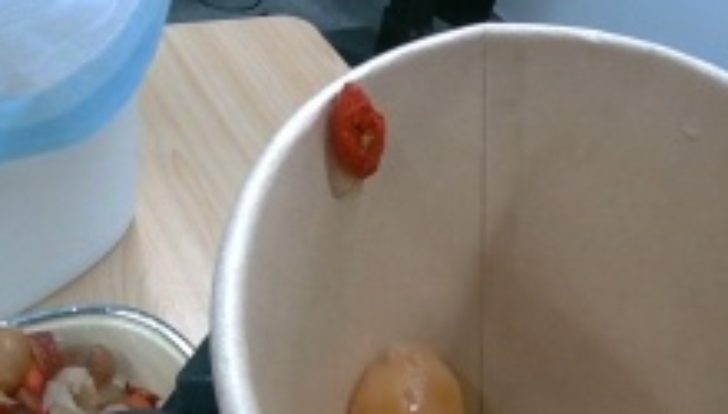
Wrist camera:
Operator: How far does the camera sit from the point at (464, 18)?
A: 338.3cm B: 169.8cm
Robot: B
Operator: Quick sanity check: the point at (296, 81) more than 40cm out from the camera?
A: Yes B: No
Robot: A
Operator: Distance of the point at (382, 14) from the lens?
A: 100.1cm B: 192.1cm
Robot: B
